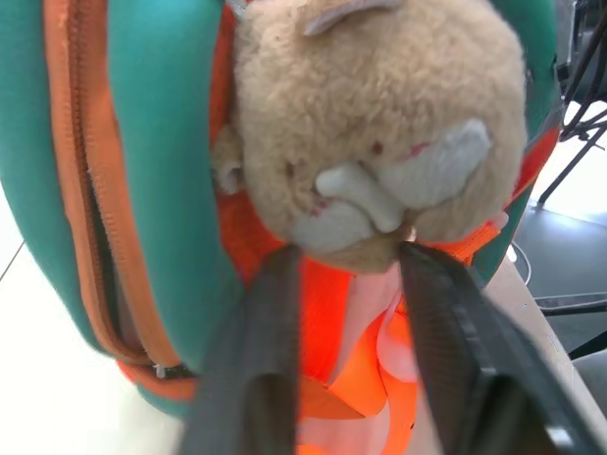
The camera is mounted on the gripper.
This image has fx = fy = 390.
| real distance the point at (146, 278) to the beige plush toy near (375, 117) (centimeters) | 6 |
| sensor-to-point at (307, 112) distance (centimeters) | 7 |
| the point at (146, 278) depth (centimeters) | 9 |
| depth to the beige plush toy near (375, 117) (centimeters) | 8 |
